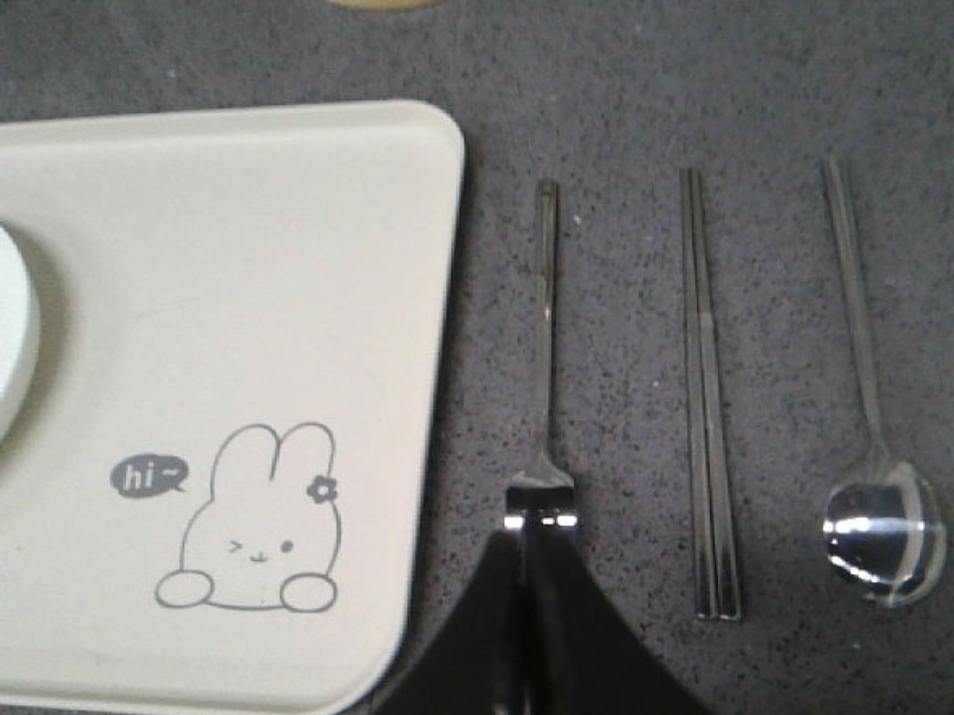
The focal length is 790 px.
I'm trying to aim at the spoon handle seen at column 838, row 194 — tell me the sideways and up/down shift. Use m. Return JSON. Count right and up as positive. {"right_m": 0.127, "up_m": 0.023}
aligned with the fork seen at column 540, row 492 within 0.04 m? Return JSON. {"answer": false}
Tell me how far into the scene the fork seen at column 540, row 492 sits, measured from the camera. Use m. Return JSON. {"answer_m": 0.285}
